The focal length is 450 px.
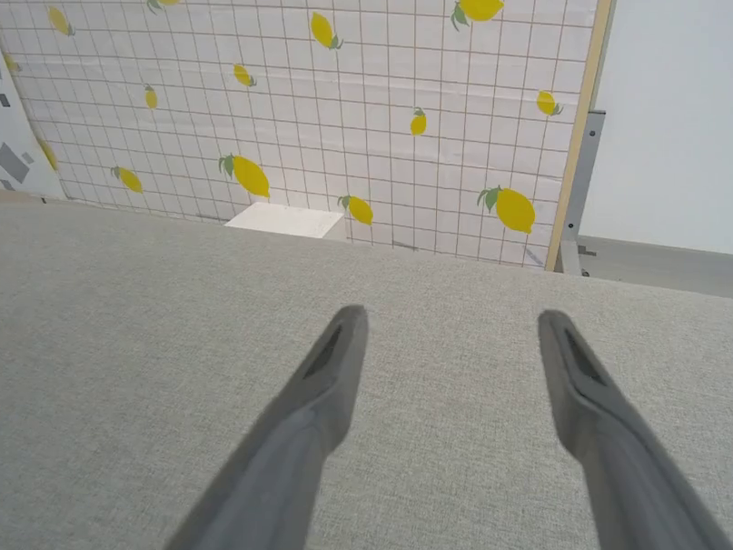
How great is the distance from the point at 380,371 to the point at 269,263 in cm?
18.0

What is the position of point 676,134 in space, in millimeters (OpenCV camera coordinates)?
(656, -302, 861)

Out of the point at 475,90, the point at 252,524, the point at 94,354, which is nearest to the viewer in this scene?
the point at 252,524

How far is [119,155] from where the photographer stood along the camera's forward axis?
3.803ft

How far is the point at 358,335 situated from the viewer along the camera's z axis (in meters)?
0.105

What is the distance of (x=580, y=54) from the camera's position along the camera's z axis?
2.298 ft

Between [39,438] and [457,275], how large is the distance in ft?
1.020

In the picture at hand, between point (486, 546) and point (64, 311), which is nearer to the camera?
point (486, 546)

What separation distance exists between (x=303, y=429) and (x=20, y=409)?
0.292 metres

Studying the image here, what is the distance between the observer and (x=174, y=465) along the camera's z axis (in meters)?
0.252

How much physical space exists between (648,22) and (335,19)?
1.948 feet

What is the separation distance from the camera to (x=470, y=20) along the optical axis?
73.8cm

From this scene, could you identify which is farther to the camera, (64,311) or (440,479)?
(64,311)

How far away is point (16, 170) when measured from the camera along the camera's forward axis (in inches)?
51.31

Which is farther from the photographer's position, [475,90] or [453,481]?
[475,90]

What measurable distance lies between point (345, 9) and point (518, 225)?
0.516 metres

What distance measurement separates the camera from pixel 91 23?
0.988 metres

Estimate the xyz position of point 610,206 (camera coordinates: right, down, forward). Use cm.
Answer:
(57.7, -16.2, 98.7)

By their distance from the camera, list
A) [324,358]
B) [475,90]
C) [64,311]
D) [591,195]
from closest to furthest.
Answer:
[324,358]
[64,311]
[475,90]
[591,195]

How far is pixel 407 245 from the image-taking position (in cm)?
100.4

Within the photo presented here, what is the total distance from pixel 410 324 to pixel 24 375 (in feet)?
0.835

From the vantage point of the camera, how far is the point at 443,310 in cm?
35.7

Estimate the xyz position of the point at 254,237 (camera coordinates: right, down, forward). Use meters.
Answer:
(-0.112, -0.038, 0.481)
